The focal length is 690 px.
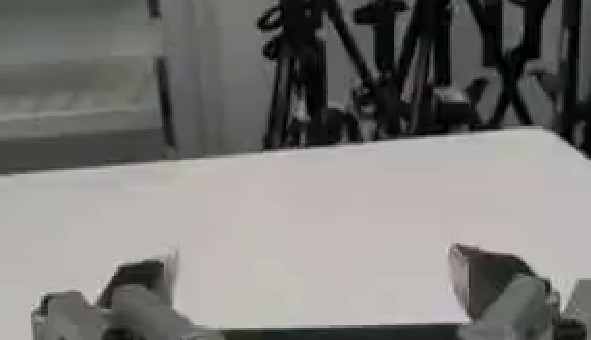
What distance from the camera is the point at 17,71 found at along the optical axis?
4.827 ft

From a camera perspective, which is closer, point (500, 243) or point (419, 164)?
point (500, 243)

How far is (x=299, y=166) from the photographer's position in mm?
716

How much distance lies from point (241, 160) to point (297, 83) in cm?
57.1

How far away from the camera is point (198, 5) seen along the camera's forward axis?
165.7 centimetres

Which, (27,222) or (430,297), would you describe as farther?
(27,222)

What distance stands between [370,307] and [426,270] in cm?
6.4

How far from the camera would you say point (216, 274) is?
537 mm

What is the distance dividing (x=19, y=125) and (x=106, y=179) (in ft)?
1.78

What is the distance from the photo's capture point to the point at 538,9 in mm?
1410

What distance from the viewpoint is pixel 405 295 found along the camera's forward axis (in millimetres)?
491

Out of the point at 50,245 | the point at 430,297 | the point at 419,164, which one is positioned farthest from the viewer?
the point at 419,164

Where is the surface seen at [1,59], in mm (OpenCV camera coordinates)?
(-656, -247, 1518)

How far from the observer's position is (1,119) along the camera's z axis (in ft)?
3.89

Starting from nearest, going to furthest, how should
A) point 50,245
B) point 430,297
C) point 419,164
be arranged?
1. point 430,297
2. point 50,245
3. point 419,164

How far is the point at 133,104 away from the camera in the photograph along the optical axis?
3.924ft

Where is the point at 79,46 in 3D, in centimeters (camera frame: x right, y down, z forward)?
(-48.1, -27.6, 152.1)

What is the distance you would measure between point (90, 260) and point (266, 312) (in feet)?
0.57

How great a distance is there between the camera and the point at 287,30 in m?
1.26

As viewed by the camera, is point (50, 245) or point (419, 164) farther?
point (419, 164)

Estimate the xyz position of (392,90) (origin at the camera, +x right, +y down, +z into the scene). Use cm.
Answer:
(18.9, -15.6, 132.6)

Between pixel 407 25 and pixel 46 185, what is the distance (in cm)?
84.3

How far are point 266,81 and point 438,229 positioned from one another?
121.3 cm
